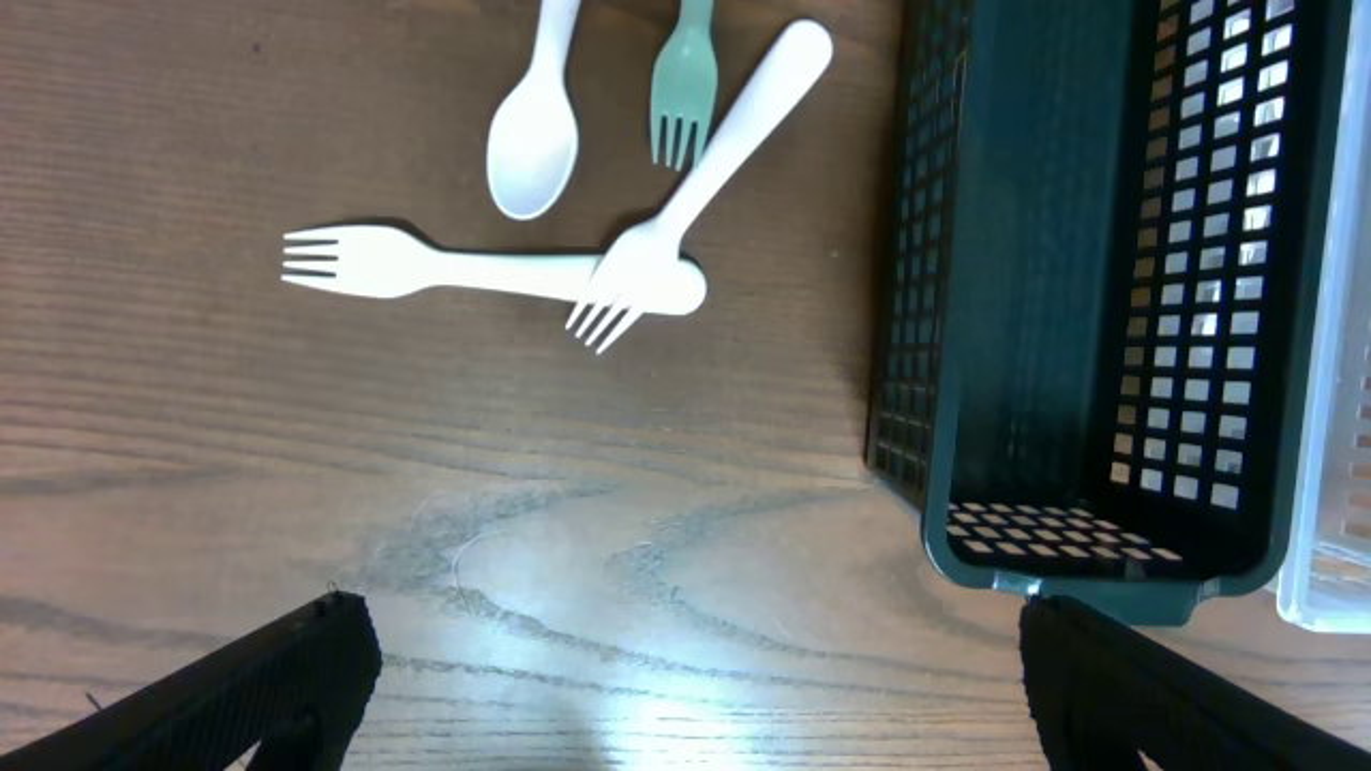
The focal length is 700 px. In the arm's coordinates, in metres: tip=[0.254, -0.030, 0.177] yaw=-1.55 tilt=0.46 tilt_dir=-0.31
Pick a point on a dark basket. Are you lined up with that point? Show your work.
Dark basket: pixel (1117, 131)
Going straight down, the gripper lands at: (615, 456)
Offset right in the image: about 0.217 m
Offset up in the image: about 0.142 m
Image right, in the arm's axes = (cos(yaw), sin(yaw)) = (cos(-1.55), sin(-1.55)) = (0.021, -1.000)
Image up, in the arm's axes = (-sin(yaw), cos(yaw)) = (1.000, 0.021)
Move = offset right * image right + offset up * image up = 0.217 * (0.021, -1.000) + 0.142 * (1.000, 0.021) = (0.147, -0.214) m
Goal = tip + move = (0.254, -0.030) + (0.147, -0.214) = (0.401, -0.244) m
Length of the move = sqrt(0.147^2 + (-0.214)^2) = 0.260 m
Lined up (within 0.02 m)? 0.260 >= 0.02, so no
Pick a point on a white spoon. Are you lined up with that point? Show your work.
White spoon: pixel (536, 138)
Going straight down, the gripper lands at: (615, 456)
Offset right in the image: about -0.031 m
Offset up in the image: about 0.123 m
Image right, in the arm's axes = (cos(yaw), sin(yaw)) = (cos(-1.55), sin(-1.55)) = (0.021, -1.000)
Image up, in the arm's axes = (-sin(yaw), cos(yaw)) = (1.000, 0.021)
Move = offset right * image right + offset up * image up = -0.031 * (0.021, -1.000) + 0.123 * (1.000, 0.021) = (0.122, 0.034) m
Goal = tip + move = (0.254, -0.030) + (0.122, 0.034) = (0.376, 0.004) m
Length of the move = sqrt(0.122^2 + 0.034^2) = 0.127 m
Lined up (within 0.02 m)? 0.127 >= 0.02, so no
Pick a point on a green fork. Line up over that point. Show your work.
Green fork: pixel (688, 67)
Going straight down, the gripper lands at: (615, 456)
Offset right in the image: about 0.026 m
Offset up in the image: about 0.153 m
Image right, in the arm's axes = (cos(yaw), sin(yaw)) = (cos(-1.55), sin(-1.55)) = (0.021, -1.000)
Image up, in the arm's axes = (-sin(yaw), cos(yaw)) = (1.000, 0.021)
Move = offset right * image right + offset up * image up = 0.026 * (0.021, -1.000) + 0.153 * (1.000, 0.021) = (0.154, -0.023) m
Goal = tip + move = (0.254, -0.030) + (0.154, -0.023) = (0.408, -0.053) m
Length of the move = sqrt(0.154^2 + (-0.023)^2) = 0.156 m
Lined up already (within 0.02 m)? 0.156 >= 0.02, so no
